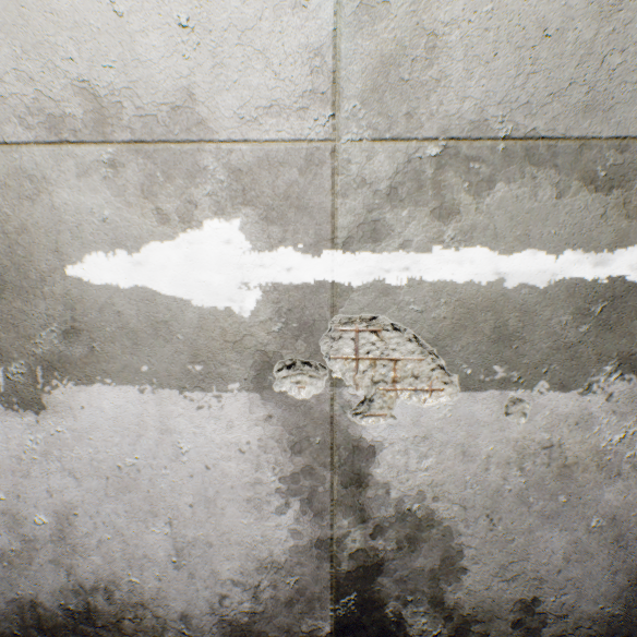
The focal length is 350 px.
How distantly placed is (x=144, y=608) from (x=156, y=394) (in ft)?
3.45

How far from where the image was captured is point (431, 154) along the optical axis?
4.22ft

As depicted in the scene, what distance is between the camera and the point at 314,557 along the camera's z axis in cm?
159

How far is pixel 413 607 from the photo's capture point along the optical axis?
1615mm

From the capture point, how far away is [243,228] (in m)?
1.36

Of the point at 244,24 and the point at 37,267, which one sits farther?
the point at 37,267

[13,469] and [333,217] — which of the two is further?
[13,469]

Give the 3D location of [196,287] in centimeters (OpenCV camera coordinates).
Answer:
(-49, -13, 141)

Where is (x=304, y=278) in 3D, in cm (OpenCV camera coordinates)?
(-6, -16, 140)

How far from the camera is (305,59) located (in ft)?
3.86

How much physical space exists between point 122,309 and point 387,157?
3.95ft

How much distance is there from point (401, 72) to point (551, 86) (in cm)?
52

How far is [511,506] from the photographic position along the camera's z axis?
156 centimetres

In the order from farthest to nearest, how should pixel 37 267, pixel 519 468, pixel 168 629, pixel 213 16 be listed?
pixel 168 629, pixel 519 468, pixel 37 267, pixel 213 16

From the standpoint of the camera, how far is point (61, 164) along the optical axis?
4.26ft

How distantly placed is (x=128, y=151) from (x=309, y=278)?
813mm

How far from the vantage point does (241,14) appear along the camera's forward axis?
1.12 m

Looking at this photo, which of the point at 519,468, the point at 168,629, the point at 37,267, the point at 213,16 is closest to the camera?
the point at 213,16

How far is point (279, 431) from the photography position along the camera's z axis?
1509 mm

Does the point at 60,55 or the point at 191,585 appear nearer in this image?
the point at 60,55

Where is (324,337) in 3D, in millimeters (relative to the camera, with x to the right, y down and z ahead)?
(24, 80, 1446)

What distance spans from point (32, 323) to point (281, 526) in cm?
138

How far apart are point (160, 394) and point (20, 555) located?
1048mm
